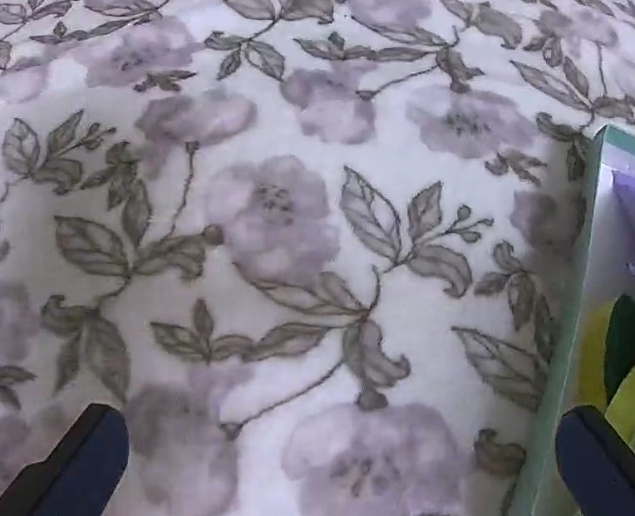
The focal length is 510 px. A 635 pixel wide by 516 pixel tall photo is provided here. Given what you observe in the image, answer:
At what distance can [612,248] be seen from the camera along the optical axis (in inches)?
9.54

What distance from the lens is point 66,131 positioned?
27.4 cm

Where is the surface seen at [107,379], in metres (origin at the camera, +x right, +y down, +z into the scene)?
(-0.094, 0.054, 0.211)

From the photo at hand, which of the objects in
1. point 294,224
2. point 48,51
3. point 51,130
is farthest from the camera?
point 48,51

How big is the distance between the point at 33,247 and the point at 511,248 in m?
0.247

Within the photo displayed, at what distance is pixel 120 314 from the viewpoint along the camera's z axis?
225 mm

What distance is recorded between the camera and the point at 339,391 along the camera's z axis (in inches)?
8.37

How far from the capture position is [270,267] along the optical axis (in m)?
0.237

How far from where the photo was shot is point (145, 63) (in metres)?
0.298

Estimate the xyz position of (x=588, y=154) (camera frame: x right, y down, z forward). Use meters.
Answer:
(0.157, -0.060, 0.262)

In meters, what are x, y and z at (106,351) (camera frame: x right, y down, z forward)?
(-0.096, 0.042, 0.217)

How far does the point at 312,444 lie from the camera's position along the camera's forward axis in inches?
7.97

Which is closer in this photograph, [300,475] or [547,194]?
[300,475]

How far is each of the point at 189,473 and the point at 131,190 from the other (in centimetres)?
14.5

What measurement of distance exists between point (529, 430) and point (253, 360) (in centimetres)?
12.7

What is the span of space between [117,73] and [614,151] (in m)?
0.308

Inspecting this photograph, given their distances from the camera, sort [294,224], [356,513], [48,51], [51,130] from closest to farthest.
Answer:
[356,513]
[294,224]
[51,130]
[48,51]

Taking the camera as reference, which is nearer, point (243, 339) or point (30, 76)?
point (243, 339)

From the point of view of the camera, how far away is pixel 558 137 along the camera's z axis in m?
0.280

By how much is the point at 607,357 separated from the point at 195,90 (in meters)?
0.262

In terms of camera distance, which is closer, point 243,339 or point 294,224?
point 243,339

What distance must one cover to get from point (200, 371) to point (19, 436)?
9.5 cm

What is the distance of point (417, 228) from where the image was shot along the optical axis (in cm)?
24.9
